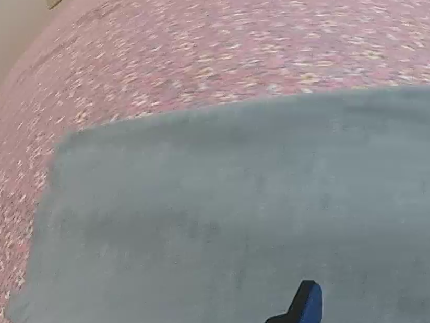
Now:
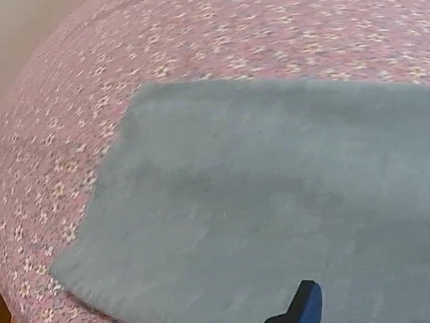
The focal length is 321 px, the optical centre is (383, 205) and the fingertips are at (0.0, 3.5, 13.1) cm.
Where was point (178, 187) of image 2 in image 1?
[93, 228]
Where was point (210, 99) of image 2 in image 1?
[113, 142]
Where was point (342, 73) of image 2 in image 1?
[231, 94]
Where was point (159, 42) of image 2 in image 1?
[81, 86]
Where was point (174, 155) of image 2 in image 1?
[87, 200]
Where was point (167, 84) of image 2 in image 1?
[81, 130]
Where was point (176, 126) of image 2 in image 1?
[87, 171]
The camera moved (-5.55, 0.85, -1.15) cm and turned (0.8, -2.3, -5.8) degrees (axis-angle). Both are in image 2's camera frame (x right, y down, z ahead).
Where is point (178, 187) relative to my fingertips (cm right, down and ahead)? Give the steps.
Same point in image 1: (93, 228)
Lens distortion: too large to triangulate
Depth ≈ 13.7 cm
Right of the camera ≈ -10.3 cm
Down from the camera ≈ -0.9 cm
From the fingertips = (right, down, depth) − fingertips = (-10.3, -0.9, 13.7) − (0.0, 3.5, 13.1) = (-10.3, -4.4, 0.6) cm
Would closing now pinch that exact spot? no
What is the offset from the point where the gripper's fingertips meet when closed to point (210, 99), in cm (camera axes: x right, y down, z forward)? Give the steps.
Same point in image 1: (113, 142)
Lens distortion: too large to triangulate
Depth ≈ 16.6 cm
Right of the camera ≈ -10.5 cm
Down from the camera ≈ -6.4 cm
From the fingertips = (right, down, depth) − fingertips = (-10.5, -6.4, 16.6) − (0.0, 3.5, 13.1) = (-10.5, -9.9, 3.5) cm
Would closing now pinch that exact spot? no
